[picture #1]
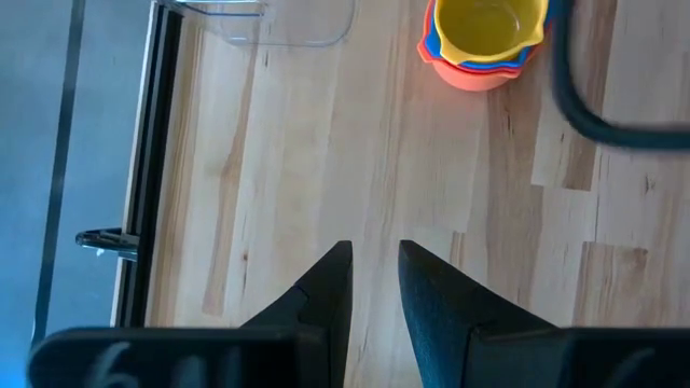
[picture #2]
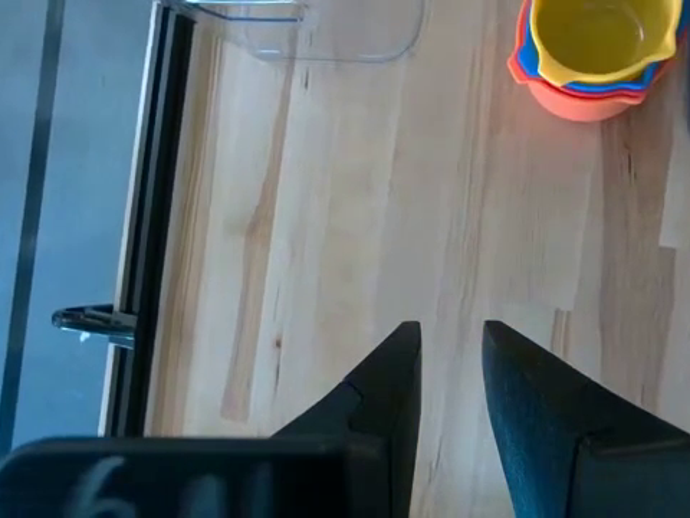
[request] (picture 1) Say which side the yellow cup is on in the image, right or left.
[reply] right
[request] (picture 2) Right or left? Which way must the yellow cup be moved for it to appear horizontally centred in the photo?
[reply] left
